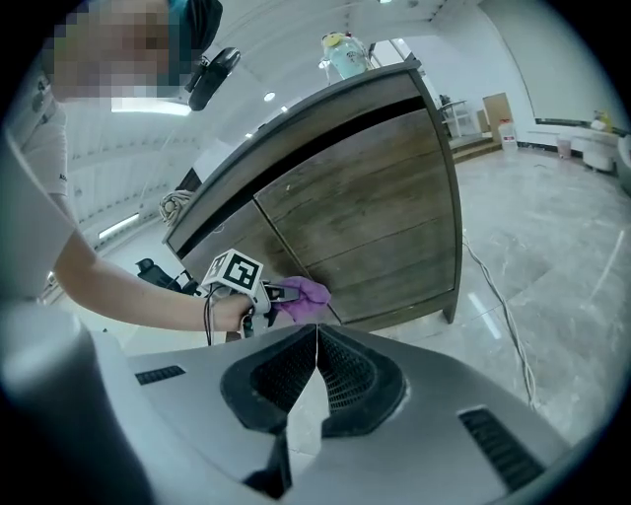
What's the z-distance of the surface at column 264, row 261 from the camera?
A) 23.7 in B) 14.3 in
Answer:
B
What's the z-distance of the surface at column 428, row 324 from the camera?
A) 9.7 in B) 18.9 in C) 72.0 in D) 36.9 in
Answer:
B
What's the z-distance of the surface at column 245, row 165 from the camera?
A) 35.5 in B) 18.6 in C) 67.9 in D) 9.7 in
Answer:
D
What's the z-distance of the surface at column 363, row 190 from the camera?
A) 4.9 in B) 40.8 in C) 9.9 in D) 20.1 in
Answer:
C
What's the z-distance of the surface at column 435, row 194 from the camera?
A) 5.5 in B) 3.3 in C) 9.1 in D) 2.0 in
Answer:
C
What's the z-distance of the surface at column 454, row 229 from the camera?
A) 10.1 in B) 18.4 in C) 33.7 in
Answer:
A
